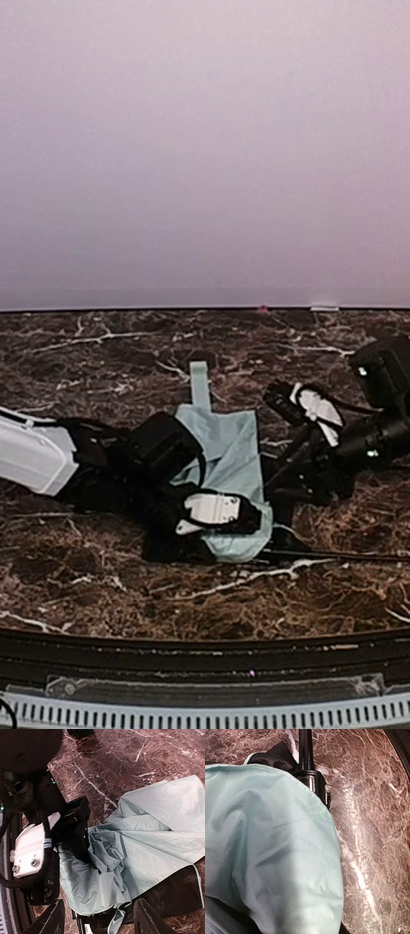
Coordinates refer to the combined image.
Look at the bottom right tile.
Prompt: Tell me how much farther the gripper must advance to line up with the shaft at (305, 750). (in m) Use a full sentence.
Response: In the pointing direction, the distance still to close between the jaws and the shaft at (305, 750) is 0.026 m.

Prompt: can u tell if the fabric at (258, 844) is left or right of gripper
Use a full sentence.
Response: To bring the tool in line with the fabric at (258, 844), nudge it left.

